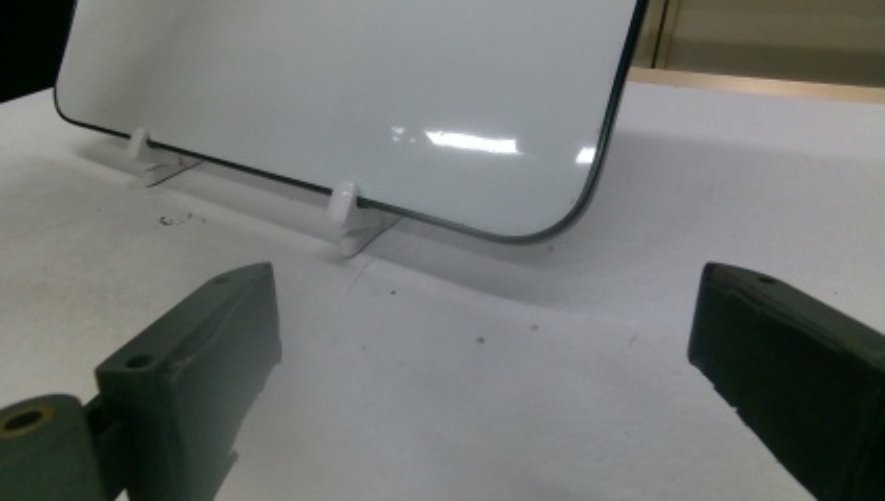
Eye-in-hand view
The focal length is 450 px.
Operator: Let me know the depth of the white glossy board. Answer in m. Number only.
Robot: 0.181
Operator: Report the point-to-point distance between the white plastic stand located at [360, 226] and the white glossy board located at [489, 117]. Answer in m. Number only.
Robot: 0.078
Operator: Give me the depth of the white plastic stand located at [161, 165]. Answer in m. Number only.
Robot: 0.290
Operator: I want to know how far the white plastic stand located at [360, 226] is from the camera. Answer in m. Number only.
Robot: 0.213
